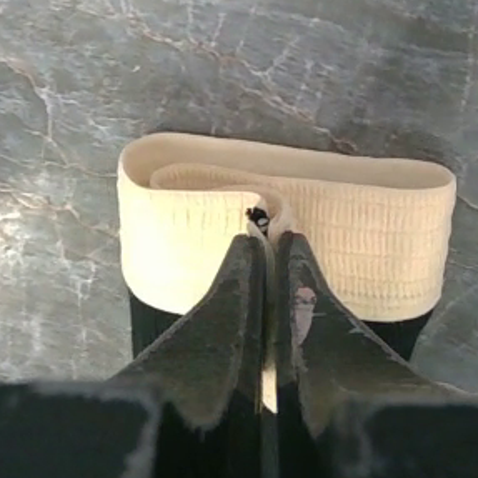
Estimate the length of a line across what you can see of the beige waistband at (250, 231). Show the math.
Actual span ≈ 7.3 cm
Edge pixels: (121, 217), (445, 253)
Apparent span = √((445 - 121)² + (253 - 217)²) = 326 px
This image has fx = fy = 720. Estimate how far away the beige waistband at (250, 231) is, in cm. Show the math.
Depth = focal length · actual span / apparent span = 720 · 7.3 / 326 = 16.1 cm
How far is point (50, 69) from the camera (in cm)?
17.0
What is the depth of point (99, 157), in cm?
18.0
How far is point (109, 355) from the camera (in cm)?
21.5
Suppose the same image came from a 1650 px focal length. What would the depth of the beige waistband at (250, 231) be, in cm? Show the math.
Depth = focal length · actual span / apparent span = 1650 · 7.3 / 326 = 36.9 cm
